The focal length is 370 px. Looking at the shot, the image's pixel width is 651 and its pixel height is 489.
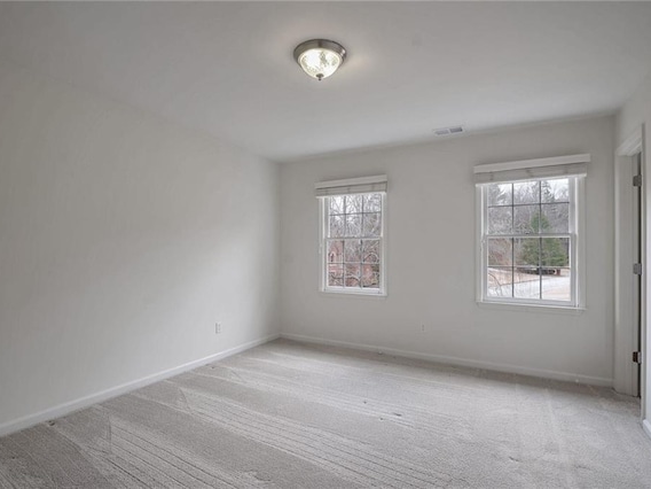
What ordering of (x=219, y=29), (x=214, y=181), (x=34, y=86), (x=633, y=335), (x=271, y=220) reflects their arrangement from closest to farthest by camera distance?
(x=219, y=29), (x=34, y=86), (x=633, y=335), (x=214, y=181), (x=271, y=220)

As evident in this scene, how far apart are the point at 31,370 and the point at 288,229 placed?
328cm

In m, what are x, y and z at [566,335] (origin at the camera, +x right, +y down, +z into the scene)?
(2.36, 0.89, 3.66)

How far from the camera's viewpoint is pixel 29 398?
8.71 ft

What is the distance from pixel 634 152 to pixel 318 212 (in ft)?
10.9

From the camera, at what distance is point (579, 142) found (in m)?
3.61

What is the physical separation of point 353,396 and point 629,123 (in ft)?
10.6

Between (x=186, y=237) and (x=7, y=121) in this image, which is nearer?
(x=7, y=121)

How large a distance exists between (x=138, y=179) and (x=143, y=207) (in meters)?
0.25

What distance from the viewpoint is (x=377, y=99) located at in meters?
3.17

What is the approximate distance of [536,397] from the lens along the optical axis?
323 cm

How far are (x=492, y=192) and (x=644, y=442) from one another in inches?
97.6

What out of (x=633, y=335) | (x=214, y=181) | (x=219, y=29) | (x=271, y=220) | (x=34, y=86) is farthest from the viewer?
(x=271, y=220)

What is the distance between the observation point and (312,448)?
240 cm

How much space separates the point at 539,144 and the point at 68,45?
13.3ft

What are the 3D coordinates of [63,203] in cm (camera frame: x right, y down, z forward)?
(-202, -31, 286)

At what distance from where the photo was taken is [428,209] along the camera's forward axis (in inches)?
171

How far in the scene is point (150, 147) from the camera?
3.53 meters

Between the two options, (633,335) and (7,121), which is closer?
(7,121)

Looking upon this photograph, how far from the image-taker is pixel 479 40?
228 centimetres

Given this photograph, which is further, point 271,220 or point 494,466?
point 271,220

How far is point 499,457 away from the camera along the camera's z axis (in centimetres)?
231

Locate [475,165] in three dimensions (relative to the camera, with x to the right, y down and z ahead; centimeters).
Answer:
(163, -85, 406)
